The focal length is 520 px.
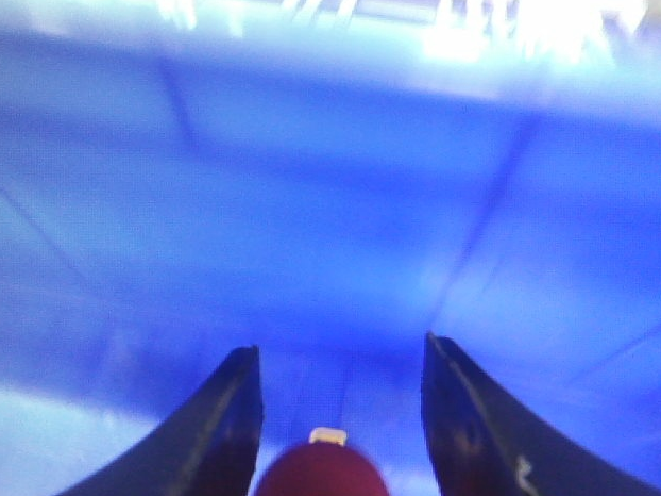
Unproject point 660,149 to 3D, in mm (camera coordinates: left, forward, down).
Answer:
(-64, 102, -19)

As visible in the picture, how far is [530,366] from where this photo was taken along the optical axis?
7.92 inches

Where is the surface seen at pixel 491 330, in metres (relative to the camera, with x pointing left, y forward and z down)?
(-0.055, 0.181, 0.028)

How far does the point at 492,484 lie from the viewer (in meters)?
0.072

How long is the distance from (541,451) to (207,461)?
0.046 meters

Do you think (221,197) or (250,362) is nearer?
(250,362)

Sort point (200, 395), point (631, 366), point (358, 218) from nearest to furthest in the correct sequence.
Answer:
point (200, 395) → point (358, 218) → point (631, 366)

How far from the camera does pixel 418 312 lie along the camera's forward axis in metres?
0.179

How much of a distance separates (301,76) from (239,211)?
5.2 centimetres

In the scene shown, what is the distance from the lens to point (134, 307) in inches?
8.89

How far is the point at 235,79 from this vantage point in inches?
4.11

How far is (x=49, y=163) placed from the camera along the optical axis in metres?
0.141

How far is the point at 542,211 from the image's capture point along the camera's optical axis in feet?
0.403

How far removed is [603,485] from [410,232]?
0.083m

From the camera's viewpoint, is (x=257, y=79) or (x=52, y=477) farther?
(x=52, y=477)

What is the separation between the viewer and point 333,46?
0.323ft

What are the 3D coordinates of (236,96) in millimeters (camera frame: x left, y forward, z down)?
(19, 108, -31)

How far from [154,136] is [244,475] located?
77 mm

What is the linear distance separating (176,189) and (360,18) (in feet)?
0.223

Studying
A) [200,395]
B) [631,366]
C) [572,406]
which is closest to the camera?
[200,395]

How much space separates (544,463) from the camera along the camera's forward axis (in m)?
0.069

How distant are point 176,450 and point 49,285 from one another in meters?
0.178

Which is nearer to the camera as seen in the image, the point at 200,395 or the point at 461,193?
the point at 200,395
